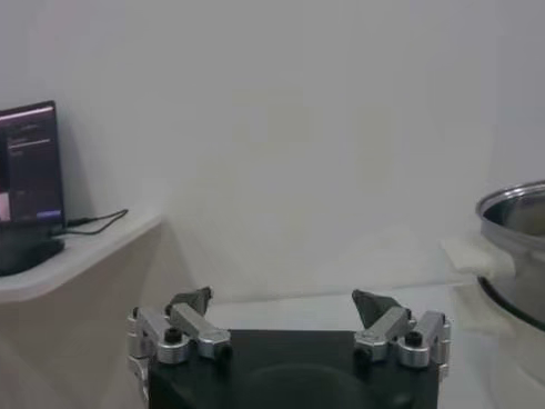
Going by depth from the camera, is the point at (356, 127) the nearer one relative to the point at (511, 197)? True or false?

false

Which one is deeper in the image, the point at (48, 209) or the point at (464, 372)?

point at (48, 209)

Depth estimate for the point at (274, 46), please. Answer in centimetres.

64.5

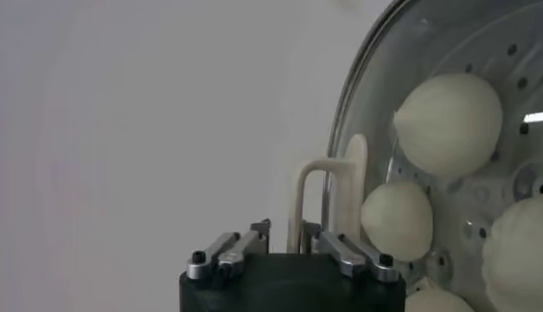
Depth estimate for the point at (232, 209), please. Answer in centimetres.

52.5

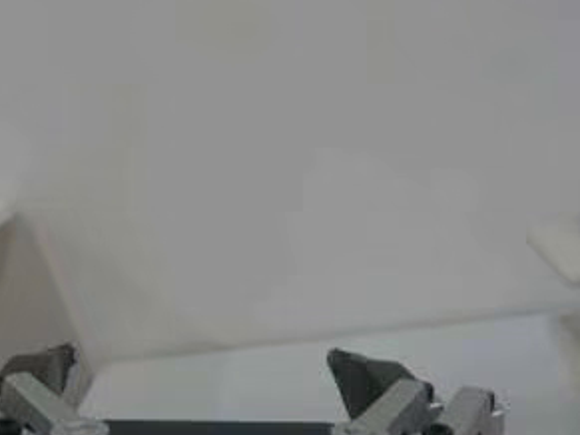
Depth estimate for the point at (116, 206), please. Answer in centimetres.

69.3

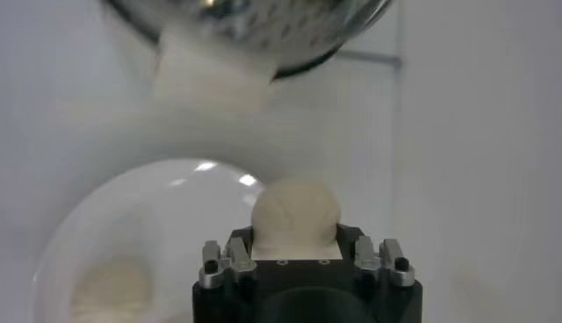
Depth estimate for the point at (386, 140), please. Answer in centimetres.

51.5

